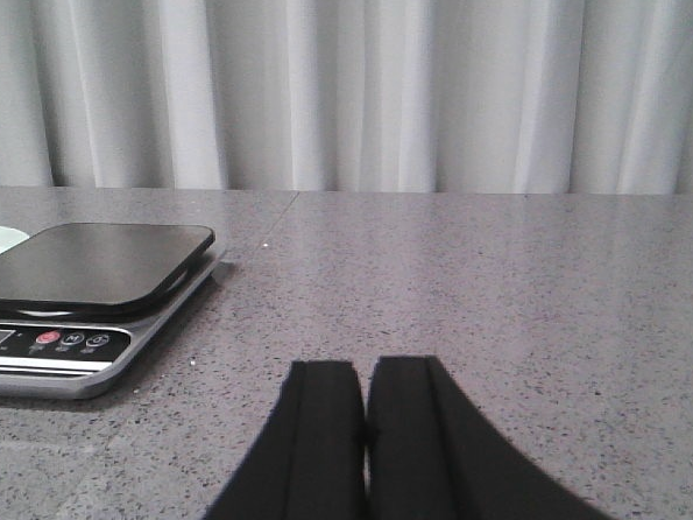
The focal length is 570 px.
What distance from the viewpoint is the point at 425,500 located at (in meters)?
0.074

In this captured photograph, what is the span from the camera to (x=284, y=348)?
357mm

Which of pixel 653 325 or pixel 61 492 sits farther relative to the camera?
pixel 653 325

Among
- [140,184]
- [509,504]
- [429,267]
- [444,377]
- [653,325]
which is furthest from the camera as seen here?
[140,184]

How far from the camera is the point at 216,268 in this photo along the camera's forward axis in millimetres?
482

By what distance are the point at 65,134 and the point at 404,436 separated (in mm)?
796

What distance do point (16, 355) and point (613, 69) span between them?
65.3cm

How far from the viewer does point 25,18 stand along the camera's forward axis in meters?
0.698

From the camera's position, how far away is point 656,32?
2.039 feet

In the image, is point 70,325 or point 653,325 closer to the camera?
point 70,325

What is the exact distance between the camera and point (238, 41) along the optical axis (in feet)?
2.288

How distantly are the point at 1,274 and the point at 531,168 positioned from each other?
569mm

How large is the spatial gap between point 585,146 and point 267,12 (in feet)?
1.365

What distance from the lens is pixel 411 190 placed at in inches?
28.40

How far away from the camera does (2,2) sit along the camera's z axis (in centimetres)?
68.6

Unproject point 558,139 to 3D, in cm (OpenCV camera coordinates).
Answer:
(25.6, -14.6, 69.1)

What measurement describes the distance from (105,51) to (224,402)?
1.832ft

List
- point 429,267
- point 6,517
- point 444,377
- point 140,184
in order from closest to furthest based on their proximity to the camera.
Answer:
1. point 444,377
2. point 6,517
3. point 429,267
4. point 140,184

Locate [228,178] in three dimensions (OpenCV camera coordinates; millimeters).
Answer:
(-153, -106, 746)

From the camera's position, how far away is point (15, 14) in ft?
2.276

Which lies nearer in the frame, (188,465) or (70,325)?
(188,465)

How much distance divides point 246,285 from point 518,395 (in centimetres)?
22.7

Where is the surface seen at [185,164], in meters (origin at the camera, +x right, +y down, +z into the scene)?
(-0.208, -0.123, 0.745)
